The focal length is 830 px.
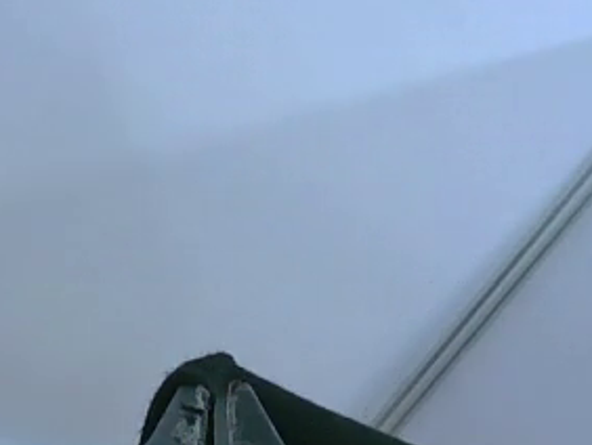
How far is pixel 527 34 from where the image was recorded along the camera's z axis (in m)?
0.944

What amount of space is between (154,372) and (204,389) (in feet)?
2.808

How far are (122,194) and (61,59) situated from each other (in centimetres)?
15.3

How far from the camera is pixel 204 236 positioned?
2.937ft

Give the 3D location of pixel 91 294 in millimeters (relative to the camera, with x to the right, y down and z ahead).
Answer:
(-219, 78, 867)

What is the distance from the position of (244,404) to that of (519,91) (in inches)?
35.92

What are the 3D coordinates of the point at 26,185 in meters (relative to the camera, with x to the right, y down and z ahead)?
(-0.257, -0.035, 0.773)

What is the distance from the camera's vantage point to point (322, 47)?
84.0cm

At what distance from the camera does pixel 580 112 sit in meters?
1.039

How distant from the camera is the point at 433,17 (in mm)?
880

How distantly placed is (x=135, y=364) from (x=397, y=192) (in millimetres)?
367

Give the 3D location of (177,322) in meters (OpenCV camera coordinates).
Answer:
(-0.138, 0.116, 0.941)

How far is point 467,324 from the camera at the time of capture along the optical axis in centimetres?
113.8

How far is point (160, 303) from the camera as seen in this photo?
3.004 ft

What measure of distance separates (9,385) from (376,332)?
47.8 centimetres

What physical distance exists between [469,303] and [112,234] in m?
0.529

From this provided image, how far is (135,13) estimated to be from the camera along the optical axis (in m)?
0.739

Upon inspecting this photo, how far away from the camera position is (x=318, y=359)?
107.8cm
